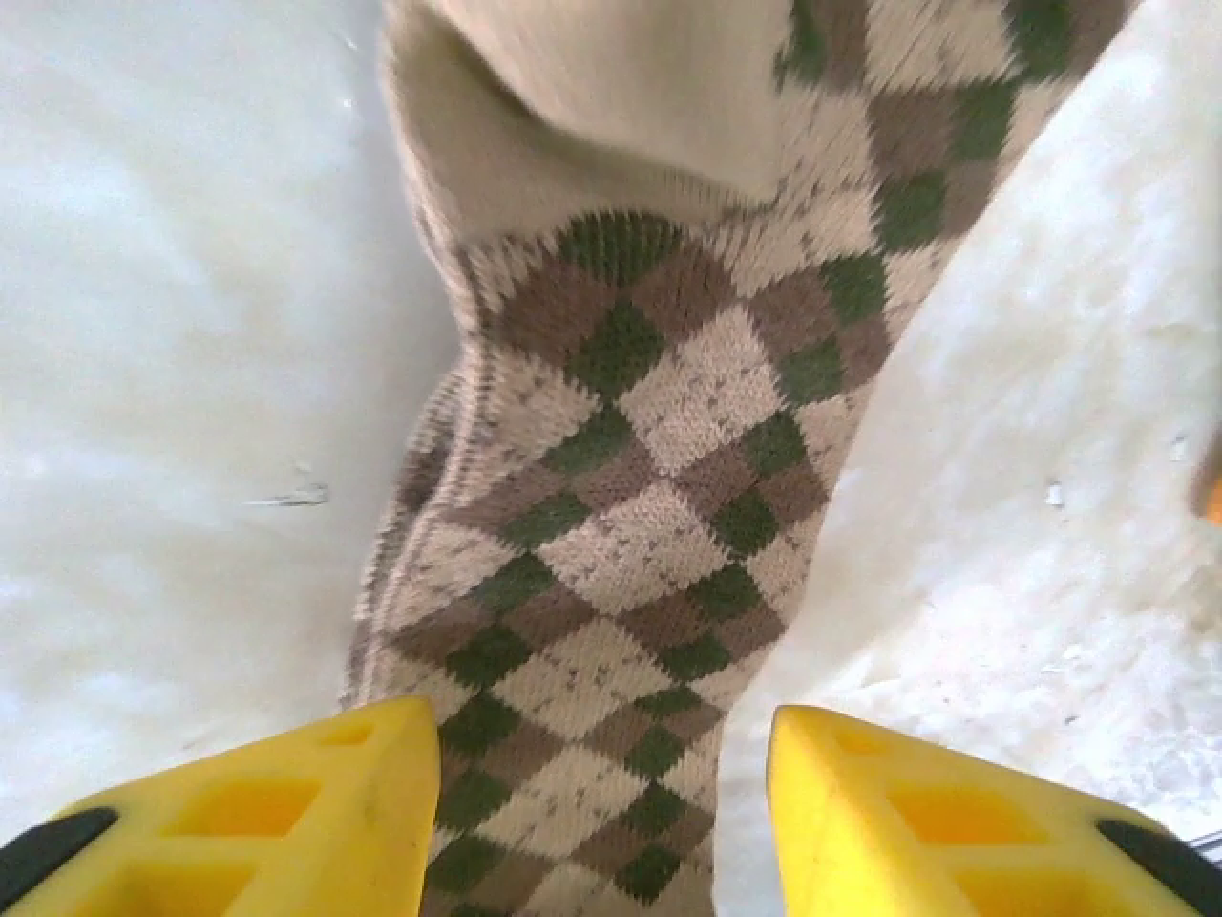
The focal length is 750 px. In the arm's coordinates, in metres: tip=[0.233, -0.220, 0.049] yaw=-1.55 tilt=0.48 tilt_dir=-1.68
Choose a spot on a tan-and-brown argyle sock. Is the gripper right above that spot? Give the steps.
Tan-and-brown argyle sock: pixel (680, 310)
Going straight down, the gripper lands at: (517, 603)
Offset right in the image ≈ 0.025 m
Offset up in the image ≈ 0.044 m
Image right, in the arm's axes = (cos(yaw), sin(yaw)) = (cos(-1.55), sin(-1.55)) = (0.021, -1.000)
Image up, in the arm's axes = (-sin(yaw), cos(yaw)) = (1.000, 0.021)
Move = offset right · image right + offset up · image up = 0.025 · (0.021, -1.000) + 0.044 · (1.000, 0.021) = (0.045, -0.024) m
New position = tip + move = (0.233, -0.220) + (0.045, -0.024) = (0.278, -0.244) m
Length of the move = √(0.045² + (-0.024)²) = 0.051 m
Lined up (within 0.02 m)? 0.051 ≥ 0.02, so no
